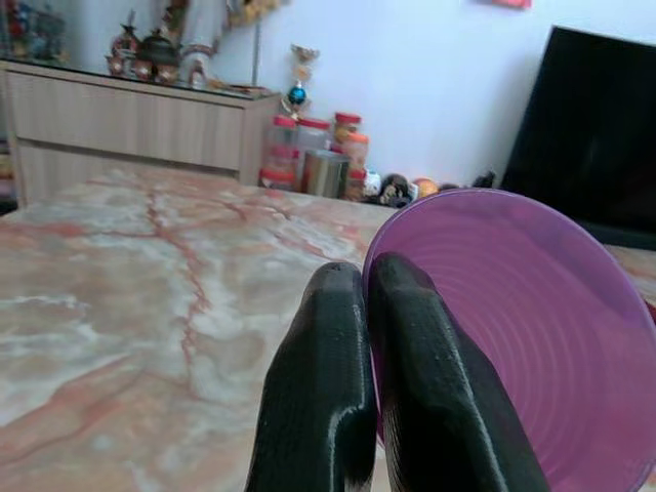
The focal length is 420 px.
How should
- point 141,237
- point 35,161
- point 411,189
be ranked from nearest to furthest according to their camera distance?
point 141,237 → point 35,161 → point 411,189

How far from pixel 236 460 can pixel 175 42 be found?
1.236 m

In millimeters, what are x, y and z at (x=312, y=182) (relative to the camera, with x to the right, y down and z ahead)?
(-68, -211, 1313)

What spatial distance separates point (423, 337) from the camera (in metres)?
0.065

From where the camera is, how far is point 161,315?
421 millimetres

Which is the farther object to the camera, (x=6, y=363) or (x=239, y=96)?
(x=239, y=96)

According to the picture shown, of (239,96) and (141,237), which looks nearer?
(141,237)

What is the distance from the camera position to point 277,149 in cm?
131.3

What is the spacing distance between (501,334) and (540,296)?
1.9cm

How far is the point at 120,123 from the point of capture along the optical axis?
99.4 cm

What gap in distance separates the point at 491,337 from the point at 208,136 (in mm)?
989

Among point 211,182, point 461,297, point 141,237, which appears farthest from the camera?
point 211,182

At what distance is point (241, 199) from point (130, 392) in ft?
1.769

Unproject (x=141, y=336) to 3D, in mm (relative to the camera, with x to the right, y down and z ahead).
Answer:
(-179, 81, 385)

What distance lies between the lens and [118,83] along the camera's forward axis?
3.144ft

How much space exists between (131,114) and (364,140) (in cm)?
74.0

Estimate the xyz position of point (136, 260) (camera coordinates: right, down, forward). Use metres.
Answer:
(-0.247, 0.014, 0.517)

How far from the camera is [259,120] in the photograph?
1157 millimetres

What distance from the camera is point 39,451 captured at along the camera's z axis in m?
0.266

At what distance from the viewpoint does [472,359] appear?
63 millimetres

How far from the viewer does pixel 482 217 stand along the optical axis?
0.403 ft

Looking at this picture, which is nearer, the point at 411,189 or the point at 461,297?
the point at 461,297

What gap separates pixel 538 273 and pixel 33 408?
0.341 metres
